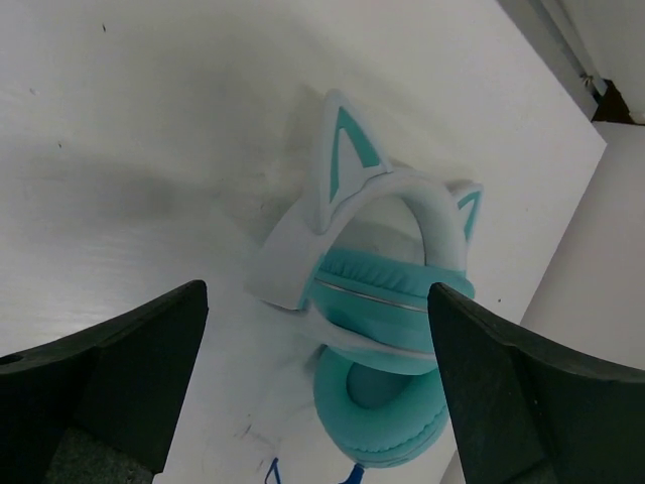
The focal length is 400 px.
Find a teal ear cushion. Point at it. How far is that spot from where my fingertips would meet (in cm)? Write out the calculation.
Where the fingertips would meet: at (315, 290), depth ≈ 14.9 cm
Teal ear cushion: at (386, 436), depth ≈ 19.8 cm
Ahead = object depth − fingertip depth = 19.8 − 14.9 = 4.9 cm
Right of the fingertips ≈ 3.4 cm
Down from the fingertips ≈ 8.0 cm
Straight-line distance = √(ahead² + right² + down²) = √(4.9² + 3.4² + 8.0²) = 10.0 cm
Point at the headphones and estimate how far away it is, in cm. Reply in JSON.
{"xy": [379, 398], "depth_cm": 21.3}
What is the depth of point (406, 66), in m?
0.214
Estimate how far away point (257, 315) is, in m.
0.214
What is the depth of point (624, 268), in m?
0.373
